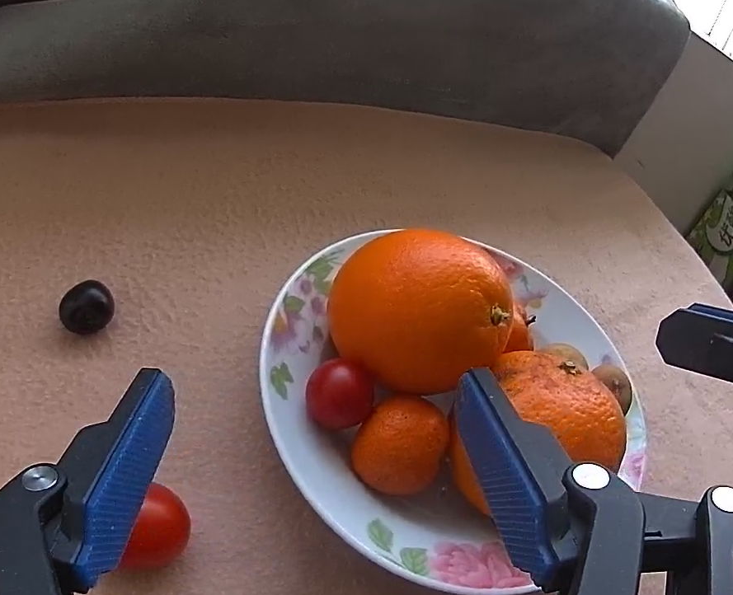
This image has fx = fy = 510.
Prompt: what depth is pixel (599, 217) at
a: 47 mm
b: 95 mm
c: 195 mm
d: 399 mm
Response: d: 399 mm

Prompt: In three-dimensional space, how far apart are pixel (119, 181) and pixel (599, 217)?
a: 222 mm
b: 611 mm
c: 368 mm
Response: c: 368 mm

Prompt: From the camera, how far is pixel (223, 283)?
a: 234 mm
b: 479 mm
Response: a: 234 mm

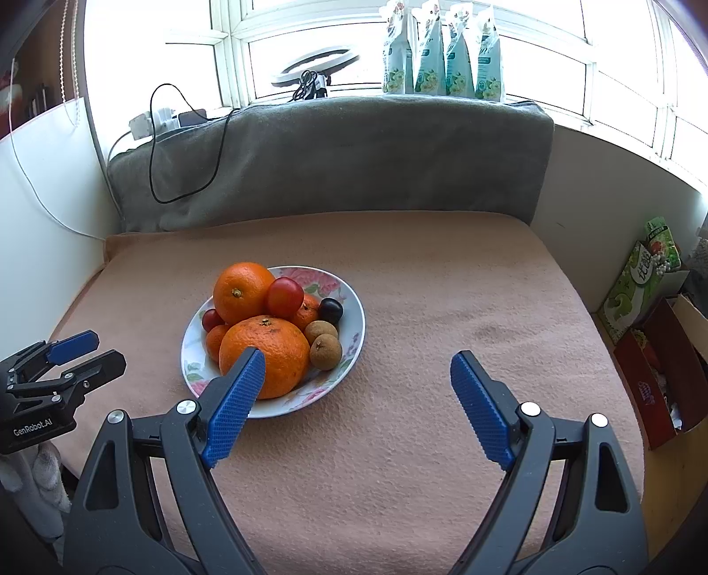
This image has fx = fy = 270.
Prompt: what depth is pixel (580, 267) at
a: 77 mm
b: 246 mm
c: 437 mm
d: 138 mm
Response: c: 437 mm

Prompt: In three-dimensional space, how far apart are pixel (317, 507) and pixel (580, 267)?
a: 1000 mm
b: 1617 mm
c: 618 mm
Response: c: 618 mm

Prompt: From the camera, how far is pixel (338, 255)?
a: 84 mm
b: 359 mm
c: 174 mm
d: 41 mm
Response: b: 359 mm

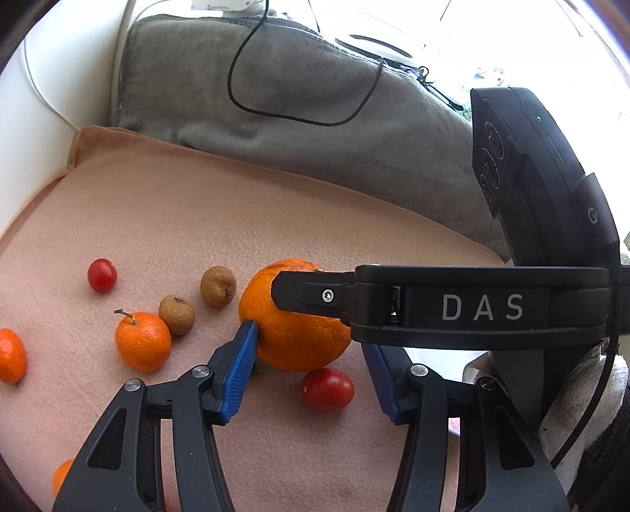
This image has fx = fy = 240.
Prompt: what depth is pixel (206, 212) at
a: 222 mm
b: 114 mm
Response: a: 222 mm

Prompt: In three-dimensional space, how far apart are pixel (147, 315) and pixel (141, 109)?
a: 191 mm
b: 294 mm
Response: b: 294 mm

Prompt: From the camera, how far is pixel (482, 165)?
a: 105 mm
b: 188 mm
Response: a: 105 mm

